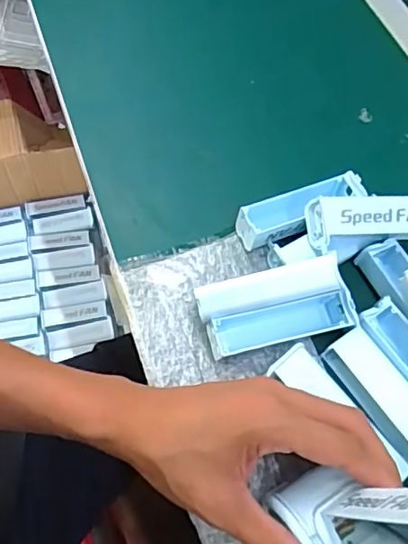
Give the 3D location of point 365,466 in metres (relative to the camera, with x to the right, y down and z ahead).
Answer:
(0.085, 0.102, 0.302)

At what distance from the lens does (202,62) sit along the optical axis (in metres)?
0.780

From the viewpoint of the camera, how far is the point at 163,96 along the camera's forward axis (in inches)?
32.39

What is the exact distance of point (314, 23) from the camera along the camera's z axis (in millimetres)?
704

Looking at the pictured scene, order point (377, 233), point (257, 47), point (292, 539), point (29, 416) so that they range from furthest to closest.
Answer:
point (257, 47) > point (377, 233) > point (29, 416) > point (292, 539)

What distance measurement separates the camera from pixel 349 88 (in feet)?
2.540

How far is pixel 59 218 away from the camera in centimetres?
91.7

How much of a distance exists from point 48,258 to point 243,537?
0.668 m

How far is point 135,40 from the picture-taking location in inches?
29.15

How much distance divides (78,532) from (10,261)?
1.533 feet

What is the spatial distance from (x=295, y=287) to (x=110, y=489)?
345 mm

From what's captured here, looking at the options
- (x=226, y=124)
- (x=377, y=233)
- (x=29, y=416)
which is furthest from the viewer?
(x=226, y=124)

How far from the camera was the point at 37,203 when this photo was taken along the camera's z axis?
3.024ft

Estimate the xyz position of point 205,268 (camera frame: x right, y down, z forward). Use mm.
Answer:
(1, -3, 420)

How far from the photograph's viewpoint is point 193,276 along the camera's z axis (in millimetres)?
418

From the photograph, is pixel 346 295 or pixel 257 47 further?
pixel 257 47

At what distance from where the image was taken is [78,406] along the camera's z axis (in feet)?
1.107

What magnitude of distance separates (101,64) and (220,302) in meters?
0.536

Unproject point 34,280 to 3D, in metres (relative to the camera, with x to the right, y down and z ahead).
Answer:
(-0.275, 0.013, 0.869)

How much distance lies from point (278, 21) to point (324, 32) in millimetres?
66

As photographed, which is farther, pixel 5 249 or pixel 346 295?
pixel 5 249

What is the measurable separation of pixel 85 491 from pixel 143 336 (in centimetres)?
25.8

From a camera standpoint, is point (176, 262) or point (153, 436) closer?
point (153, 436)
